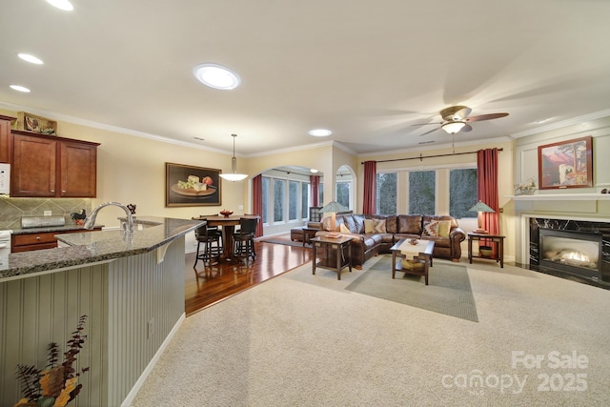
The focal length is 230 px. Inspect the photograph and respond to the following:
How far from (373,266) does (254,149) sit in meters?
4.15

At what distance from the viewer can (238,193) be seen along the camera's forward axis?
6852 millimetres

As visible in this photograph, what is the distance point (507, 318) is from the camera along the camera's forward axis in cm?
254

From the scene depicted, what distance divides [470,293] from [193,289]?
399 cm

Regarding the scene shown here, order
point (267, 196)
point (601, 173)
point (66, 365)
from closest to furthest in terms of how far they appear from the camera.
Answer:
1. point (66, 365)
2. point (601, 173)
3. point (267, 196)

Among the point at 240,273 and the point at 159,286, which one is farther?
the point at 240,273

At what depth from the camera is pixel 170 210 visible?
525 cm

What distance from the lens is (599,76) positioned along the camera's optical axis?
256 cm

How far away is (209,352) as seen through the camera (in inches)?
78.8

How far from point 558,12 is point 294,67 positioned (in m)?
2.08

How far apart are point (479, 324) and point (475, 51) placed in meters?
2.72

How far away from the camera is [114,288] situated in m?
1.32

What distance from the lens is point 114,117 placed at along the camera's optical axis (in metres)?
3.83

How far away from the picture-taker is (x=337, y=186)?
9.34 metres

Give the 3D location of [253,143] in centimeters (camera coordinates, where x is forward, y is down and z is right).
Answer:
(552, -145, -126)

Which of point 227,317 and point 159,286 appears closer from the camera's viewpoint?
point 159,286

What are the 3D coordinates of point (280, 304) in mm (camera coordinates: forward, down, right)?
(2914, 1290, -310)

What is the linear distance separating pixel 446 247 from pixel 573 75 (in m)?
3.41

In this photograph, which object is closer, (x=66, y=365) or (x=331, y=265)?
(x=66, y=365)

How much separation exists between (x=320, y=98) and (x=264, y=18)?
1468mm

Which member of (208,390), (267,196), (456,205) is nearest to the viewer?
(208,390)

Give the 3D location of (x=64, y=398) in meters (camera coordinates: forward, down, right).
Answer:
(0.96, 0.83, -1.02)

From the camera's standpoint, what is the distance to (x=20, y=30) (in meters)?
1.84
